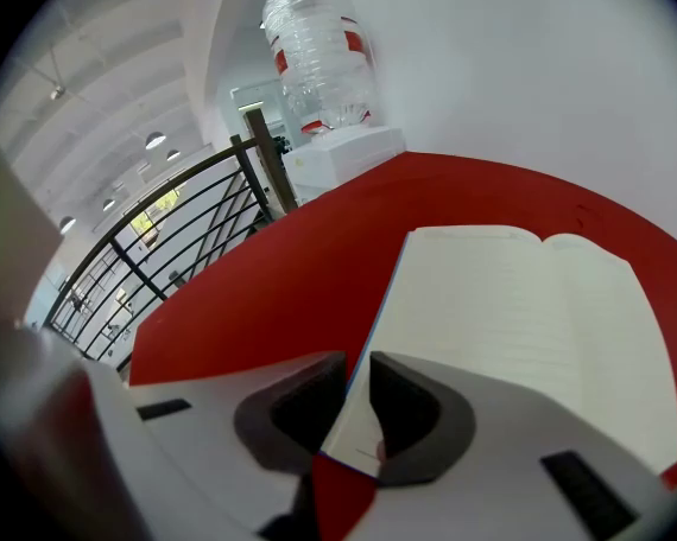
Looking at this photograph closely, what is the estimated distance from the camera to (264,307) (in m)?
0.182

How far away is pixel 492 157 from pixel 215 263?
25.24 inches

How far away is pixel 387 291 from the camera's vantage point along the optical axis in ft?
0.498

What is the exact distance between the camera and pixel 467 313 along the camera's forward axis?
0.113 meters

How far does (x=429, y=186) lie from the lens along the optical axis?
0.270 metres

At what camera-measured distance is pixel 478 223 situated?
17.6cm

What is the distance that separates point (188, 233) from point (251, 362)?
102.36 inches

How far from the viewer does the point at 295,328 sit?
15.5 cm

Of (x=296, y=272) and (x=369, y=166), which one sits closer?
(x=296, y=272)

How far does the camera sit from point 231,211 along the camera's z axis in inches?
102.23

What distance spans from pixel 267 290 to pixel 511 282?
24.1 centimetres

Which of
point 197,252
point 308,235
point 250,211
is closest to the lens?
point 308,235

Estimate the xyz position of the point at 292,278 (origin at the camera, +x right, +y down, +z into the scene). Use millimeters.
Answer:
(-52, 9, 202)

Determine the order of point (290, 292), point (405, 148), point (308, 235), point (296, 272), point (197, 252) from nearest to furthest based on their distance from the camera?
point (290, 292) < point (296, 272) < point (308, 235) < point (405, 148) < point (197, 252)

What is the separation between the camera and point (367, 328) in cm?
13.5

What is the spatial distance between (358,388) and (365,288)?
0.273ft

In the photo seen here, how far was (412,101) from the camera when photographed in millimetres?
353

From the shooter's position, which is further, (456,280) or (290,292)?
(290,292)

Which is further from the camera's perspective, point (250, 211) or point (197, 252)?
point (250, 211)

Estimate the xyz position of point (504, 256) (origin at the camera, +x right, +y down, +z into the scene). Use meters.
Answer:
(0.156, -0.012, 0.130)

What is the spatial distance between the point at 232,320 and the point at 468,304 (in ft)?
0.746

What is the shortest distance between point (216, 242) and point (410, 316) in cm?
303.4

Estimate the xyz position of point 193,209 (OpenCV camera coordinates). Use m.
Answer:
(-1.766, -0.713, 1.800)
